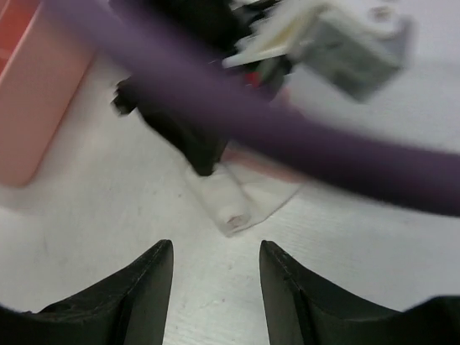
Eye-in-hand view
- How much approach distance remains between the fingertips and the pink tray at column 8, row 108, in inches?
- 6.3 inches
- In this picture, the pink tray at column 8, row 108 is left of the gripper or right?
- left
